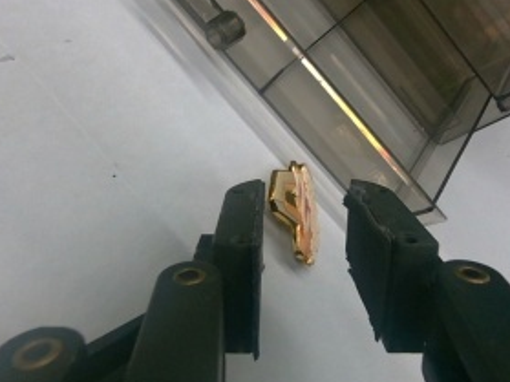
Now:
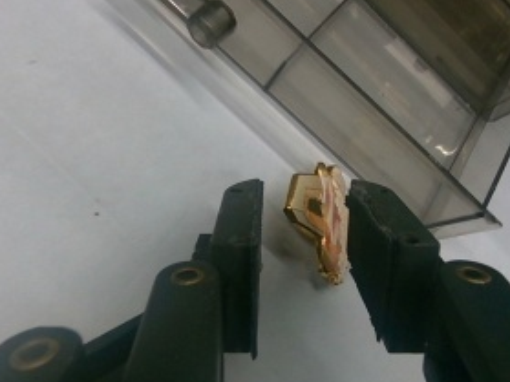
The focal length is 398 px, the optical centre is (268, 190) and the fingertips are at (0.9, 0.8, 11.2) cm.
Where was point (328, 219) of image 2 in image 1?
[301, 209]
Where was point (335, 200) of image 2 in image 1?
[306, 193]
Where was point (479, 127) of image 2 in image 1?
[431, 148]
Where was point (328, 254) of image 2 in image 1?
[302, 240]
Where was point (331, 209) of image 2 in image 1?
[303, 200]
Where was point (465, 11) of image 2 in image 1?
[425, 55]
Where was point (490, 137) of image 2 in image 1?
[439, 157]
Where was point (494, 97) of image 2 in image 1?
[443, 125]
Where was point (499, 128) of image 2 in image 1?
[446, 150]
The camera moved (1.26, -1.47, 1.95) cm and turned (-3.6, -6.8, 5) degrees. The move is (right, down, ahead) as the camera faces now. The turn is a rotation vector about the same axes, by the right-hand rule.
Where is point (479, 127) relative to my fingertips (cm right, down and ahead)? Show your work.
Match in image 1: (431, 148)
Lens distortion: small
Corrected for the turn = (431, 148) rotated by (3.6, 6.8, -5) degrees = (485, 102)
Disparity in y = 102 - 127 = -25 px
Pixels from centre = 102 - 190 = -88 px
Depth = (focal length × move down - pixels from centre × move ahead) / disparity = (398 × (-1.47) - (-88) × 1.95) / (-25) = (-585.06 - (-171.6)) / (-25) = -413.46 / (-25) = 16.5 cm
Right of the camera = (x - centre x) × depth / focal length = (479 - 268) × 16.5 / 398 = 8.7 cm
Down from the camera = (y - centre y) × depth / focal length = (127 - 190) × 16.5 / 398 = -2.6 cm
Offset = (right, down, depth) - fingertips = (8.7, -2.6, 16.5) - (0.9, 0.8, 11.2) = (7.8, -3.4, 5.3) cm
Between the fingers? no
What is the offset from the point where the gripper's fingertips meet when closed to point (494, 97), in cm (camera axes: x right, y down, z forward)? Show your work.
Match in image 1: (443, 125)
Lens distortion: small
Corrected for the turn = (443, 125) rotated by (3.6, 6.8, -5) degrees = (498, 76)
Disparity in y = 76 - 97 = -21 px
Pixels from centre = 76 - 190 = -114 px
Depth = (focal length × move down - pixels from centre × move ahead) / disparity = (398 × (-1.47) - (-114) × 1.95) / (-21) = (-585.06 - (-222.3)) / (-21) = -362.76 / (-21) = 17.3 cm
Right of the camera = (x - centre x) × depth / focal length = (494 - 268) × 17.3 / 398 = 9.8 cm
Down from the camera = (y - centre y) × depth / focal length = (97 - 190) × 17.3 / 398 = -4.0 cm
Offset = (right, down, depth) - fingertips = (9.8, -4.0, 17.3) - (0.9, 0.8, 11.2) = (8.9, -4.8, 6.1) cm
Between the fingers? no
